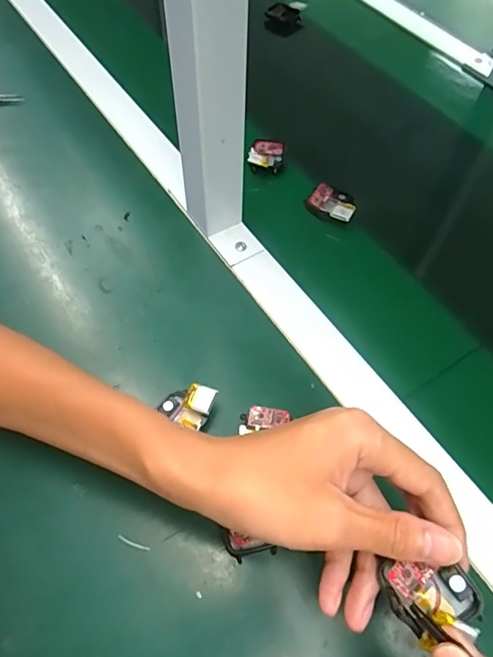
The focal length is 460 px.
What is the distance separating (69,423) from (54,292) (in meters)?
0.183

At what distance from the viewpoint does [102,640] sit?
279 millimetres

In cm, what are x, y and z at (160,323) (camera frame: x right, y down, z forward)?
(-7.2, -0.4, 39.1)

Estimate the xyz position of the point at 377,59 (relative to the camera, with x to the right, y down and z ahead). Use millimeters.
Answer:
(188, -385, 666)

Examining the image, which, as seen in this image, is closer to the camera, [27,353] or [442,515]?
[442,515]

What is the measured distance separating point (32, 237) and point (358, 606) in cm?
39.3

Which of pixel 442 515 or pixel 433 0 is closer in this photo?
pixel 442 515

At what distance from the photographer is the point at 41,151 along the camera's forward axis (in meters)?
0.501

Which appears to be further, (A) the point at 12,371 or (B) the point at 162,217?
(B) the point at 162,217

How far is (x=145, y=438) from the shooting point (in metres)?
0.238

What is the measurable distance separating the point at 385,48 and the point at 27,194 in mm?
525

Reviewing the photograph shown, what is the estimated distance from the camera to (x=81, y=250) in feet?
1.416

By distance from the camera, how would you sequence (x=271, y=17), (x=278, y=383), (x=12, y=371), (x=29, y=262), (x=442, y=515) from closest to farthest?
(x=442, y=515) → (x=12, y=371) → (x=278, y=383) → (x=29, y=262) → (x=271, y=17)

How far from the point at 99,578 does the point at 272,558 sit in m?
0.111

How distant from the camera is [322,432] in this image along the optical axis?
231 millimetres

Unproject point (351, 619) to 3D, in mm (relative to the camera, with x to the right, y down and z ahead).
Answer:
(53, 145, 232)

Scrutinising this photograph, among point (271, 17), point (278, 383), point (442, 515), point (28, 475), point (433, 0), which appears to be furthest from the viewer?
point (433, 0)

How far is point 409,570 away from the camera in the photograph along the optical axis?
228mm

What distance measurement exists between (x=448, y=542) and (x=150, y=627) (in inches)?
7.27

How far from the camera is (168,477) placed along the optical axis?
22.8cm

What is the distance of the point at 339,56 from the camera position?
26.49 inches

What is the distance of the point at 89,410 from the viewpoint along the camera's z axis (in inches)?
9.89

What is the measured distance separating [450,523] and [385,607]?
4.13 inches
